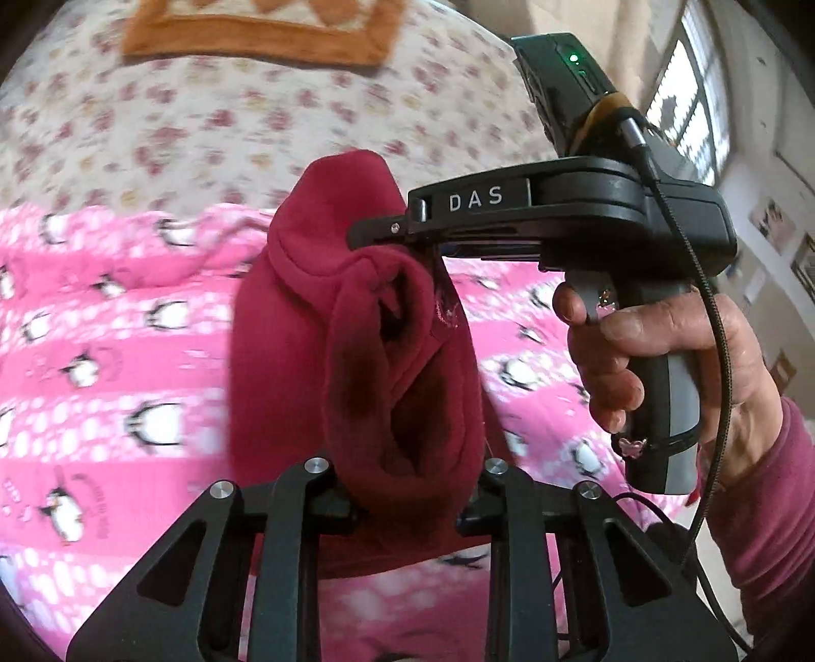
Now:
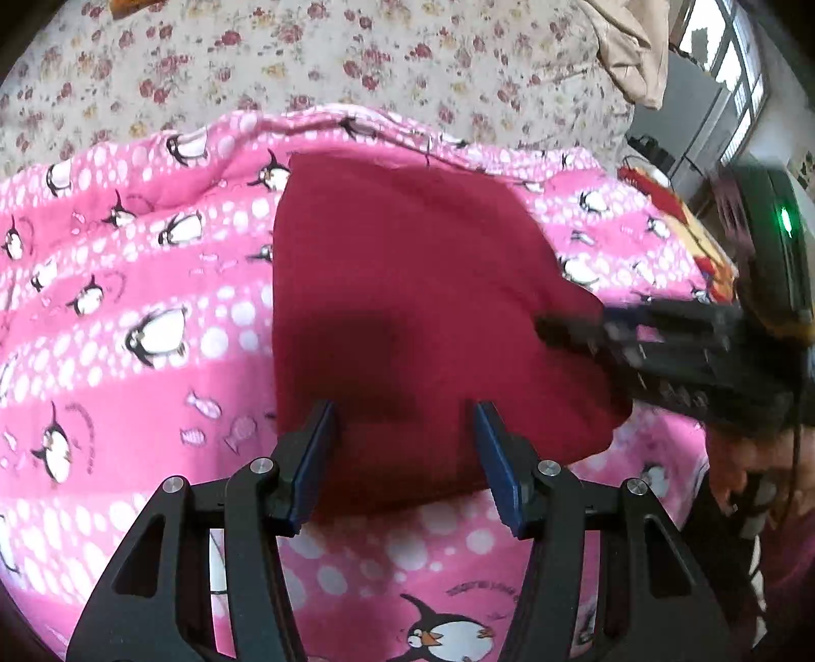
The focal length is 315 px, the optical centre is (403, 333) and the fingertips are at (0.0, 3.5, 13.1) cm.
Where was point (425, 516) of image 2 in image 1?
[381, 581]
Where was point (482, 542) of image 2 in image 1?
[425, 599]
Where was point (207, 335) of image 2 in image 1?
[201, 433]
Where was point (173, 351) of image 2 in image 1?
[171, 443]
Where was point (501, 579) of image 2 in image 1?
[442, 628]
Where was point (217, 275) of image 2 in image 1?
[206, 374]
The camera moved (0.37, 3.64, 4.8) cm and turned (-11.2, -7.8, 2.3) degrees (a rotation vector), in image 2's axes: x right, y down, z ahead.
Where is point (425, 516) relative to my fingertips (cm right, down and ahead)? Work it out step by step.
Match in image 1: (381, 581)
Lens distortion: too large to triangulate
Depth by eye ≈ 13.2 cm
Right of the camera ≈ 1.1 cm
Down from the camera ≈ 8.7 cm
From the fingertips = (right, down, depth) − fingertips = (1.1, 8.7, 13.2) − (0.0, 3.5, 13.1) = (1.1, 5.2, 0.1) cm
Is that point where the fingertips would close? no
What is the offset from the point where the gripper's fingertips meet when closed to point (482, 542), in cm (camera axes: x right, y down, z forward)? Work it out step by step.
Match in image 1: (425, 599)
Lens distortion: too large to triangulate
Depth by eye ≈ 12.7 cm
Right of the camera ≈ 3.9 cm
Down from the camera ≈ 10.3 cm
From the fingertips = (right, down, depth) − fingertips = (3.9, 10.3, 12.7) − (0.0, 3.5, 13.1) = (3.9, 6.8, -0.4) cm
Is that point where the fingertips would close? no
